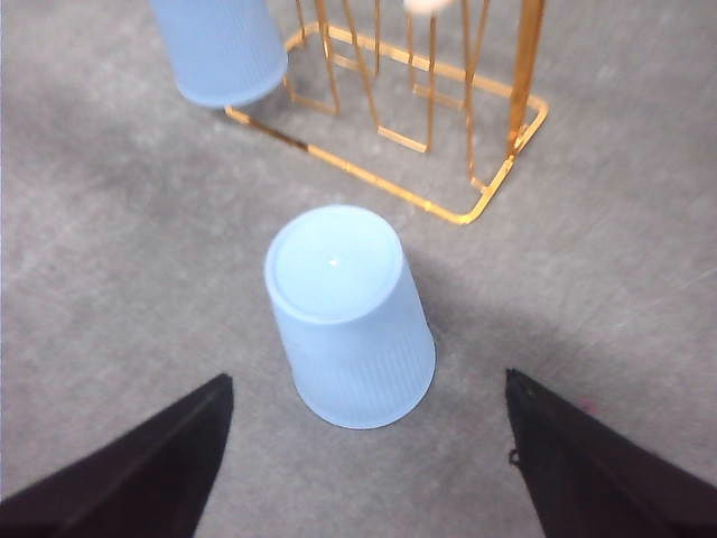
farther from lens, pixel column 303, row 68 or pixel column 589, row 317: Pixel column 303, row 68.
pixel column 505, row 38 vs pixel column 467, row 221 farther: Pixel column 505, row 38.
pixel column 692, row 226 z-depth: 316 millimeters.
depth of pixel column 159, row 149: 399 millimeters.
pixel column 33, row 63 z-depth: 476 millimeters.
direct distance pixel column 692, row 226–pixel column 33, row 63: 566 millimeters.
